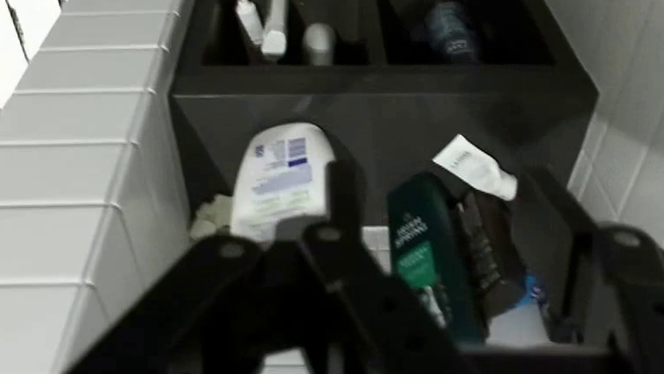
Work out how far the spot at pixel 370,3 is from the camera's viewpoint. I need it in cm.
Around 81.2 centimeters
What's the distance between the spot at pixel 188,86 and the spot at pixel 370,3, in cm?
Around 27.7 centimeters
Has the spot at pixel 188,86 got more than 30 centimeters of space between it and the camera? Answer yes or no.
Yes
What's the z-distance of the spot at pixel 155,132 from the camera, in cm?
Around 62.3 centimeters
